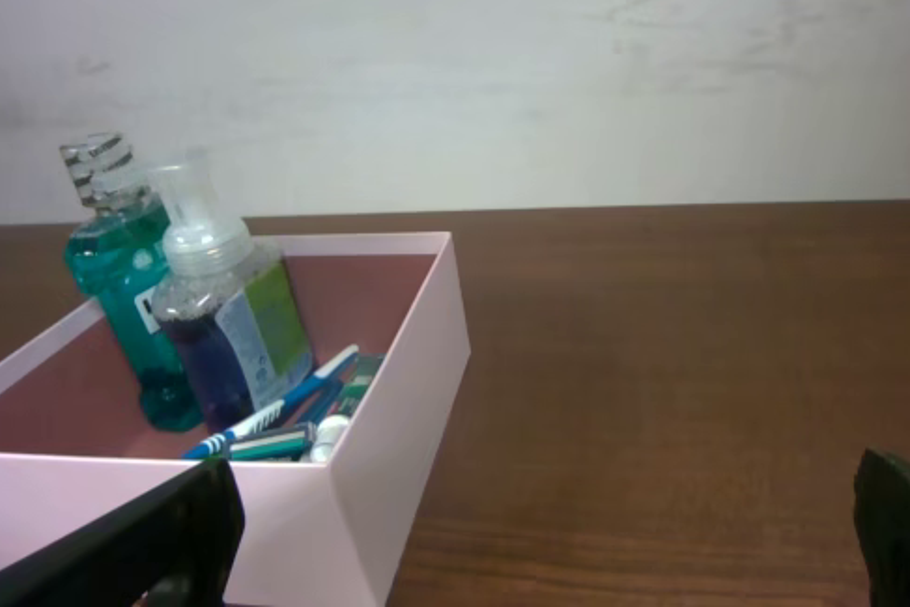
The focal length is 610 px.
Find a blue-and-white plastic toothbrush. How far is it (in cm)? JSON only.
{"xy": [305, 391], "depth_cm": 37.7}
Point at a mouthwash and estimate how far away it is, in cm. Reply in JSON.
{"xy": [114, 258], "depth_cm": 31.8}
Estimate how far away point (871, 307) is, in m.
0.431
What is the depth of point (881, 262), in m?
0.482
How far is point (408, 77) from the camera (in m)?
0.592
